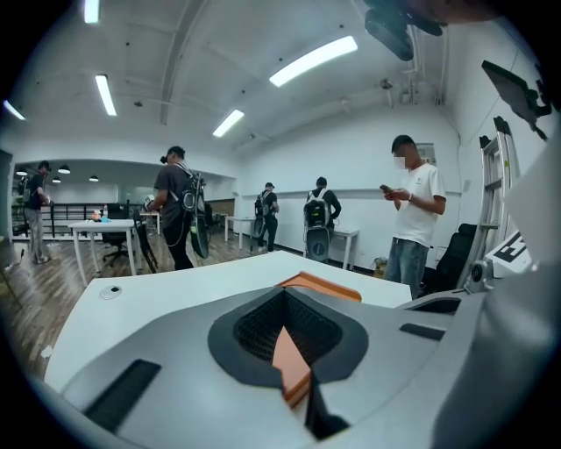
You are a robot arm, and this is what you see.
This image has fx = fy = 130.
With the spot at x=265, y=153 set to zero depth, the spot at x=238, y=212 sits at one hundred seven centimetres.
In the comparison between the spot at x=294, y=219 and the spot at x=236, y=155, the closer to the camera is the spot at x=294, y=219.
Looking through the camera, the spot at x=259, y=153 is about three hundred seventy-six centimetres away.
The range from the camera to the spot at x=248, y=209 is four hundred twenty-seven centimetres.
In camera coordinates, the spot at x=181, y=131 has a depth of two hundred seventy-four centimetres.
From the spot at x=248, y=209 to the spot at x=238, y=212 it is sixty-two centimetres.
